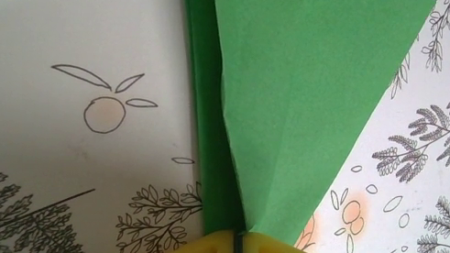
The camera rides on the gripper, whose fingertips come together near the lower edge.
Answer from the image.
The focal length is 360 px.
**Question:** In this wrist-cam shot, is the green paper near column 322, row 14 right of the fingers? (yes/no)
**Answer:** yes

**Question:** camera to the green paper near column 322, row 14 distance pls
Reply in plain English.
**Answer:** Around 3.9 in.

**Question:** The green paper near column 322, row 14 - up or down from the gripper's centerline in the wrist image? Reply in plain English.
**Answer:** It's up.

